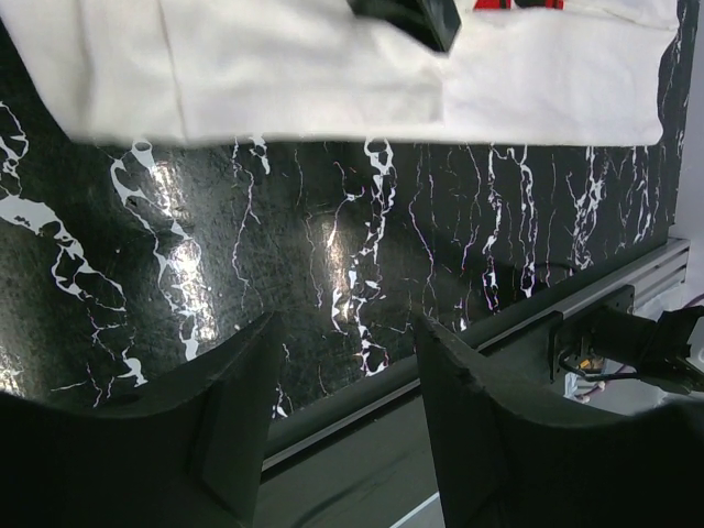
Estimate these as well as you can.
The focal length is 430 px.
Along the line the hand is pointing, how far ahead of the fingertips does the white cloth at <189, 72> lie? Looks like 0.15 metres.
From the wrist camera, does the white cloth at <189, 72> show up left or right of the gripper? Left, no doubt.
